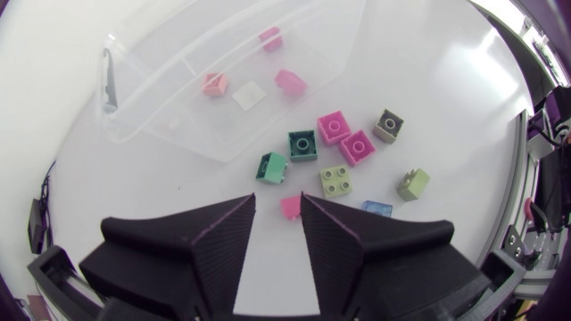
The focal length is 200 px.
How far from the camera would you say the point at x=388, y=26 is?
30.5 cm
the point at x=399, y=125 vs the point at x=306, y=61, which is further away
the point at x=399, y=125
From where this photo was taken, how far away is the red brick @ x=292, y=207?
19.8 cm
